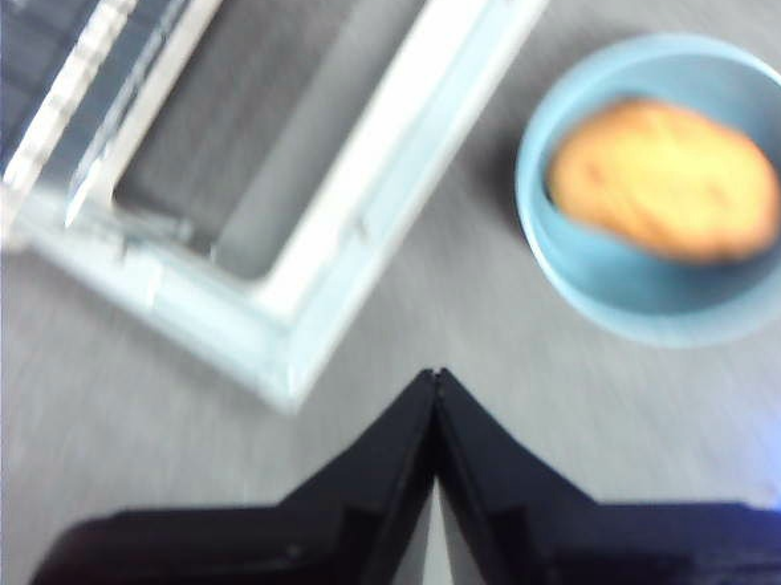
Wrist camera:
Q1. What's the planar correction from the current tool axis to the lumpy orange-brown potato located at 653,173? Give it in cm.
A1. The gripper should go 8.9 centimetres right and 2.1 centimetres up.

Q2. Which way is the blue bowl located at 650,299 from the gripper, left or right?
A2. The blue bowl located at 650,299? right.

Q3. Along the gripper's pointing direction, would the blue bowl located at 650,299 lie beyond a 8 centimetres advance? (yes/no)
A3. yes

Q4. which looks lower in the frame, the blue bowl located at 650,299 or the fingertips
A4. The fingertips are lower in the frame.

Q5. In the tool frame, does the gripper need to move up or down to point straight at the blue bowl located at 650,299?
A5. In the gripper frame, pointing straight at the blue bowl located at 650,299 requires the gripper to move down.

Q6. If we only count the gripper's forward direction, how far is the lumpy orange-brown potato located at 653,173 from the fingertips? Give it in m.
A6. Close to 0.140 metres.

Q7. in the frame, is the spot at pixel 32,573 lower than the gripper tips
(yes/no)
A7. Yes.

